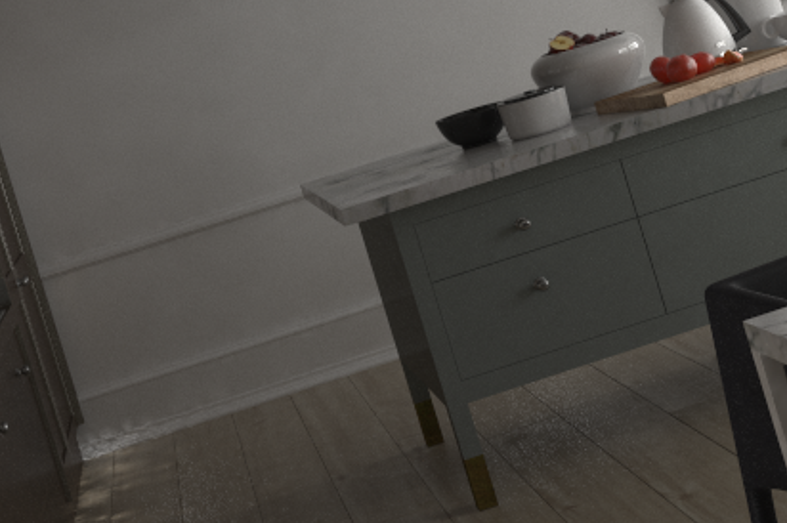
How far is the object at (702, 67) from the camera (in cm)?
377.0
